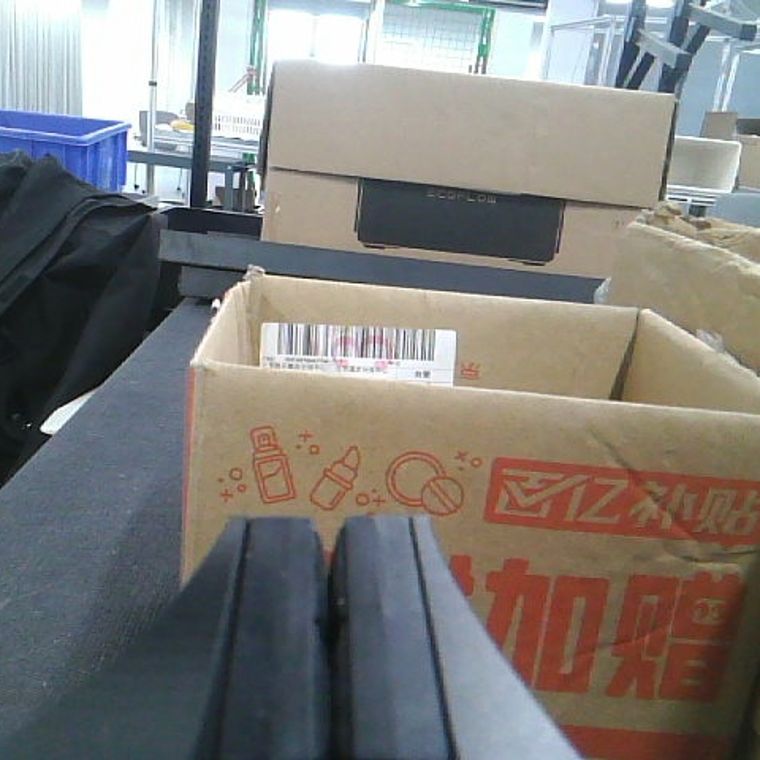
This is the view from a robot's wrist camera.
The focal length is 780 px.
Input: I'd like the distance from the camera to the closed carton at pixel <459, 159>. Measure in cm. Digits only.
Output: 89.4
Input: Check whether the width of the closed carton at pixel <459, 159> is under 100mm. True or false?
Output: False.
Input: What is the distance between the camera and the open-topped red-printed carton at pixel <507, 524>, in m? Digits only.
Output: 0.247
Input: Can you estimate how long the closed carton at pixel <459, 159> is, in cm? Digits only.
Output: 45.9
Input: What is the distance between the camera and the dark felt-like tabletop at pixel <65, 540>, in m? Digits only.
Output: 0.421
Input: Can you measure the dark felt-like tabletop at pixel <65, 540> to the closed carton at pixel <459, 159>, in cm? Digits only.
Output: 64.4
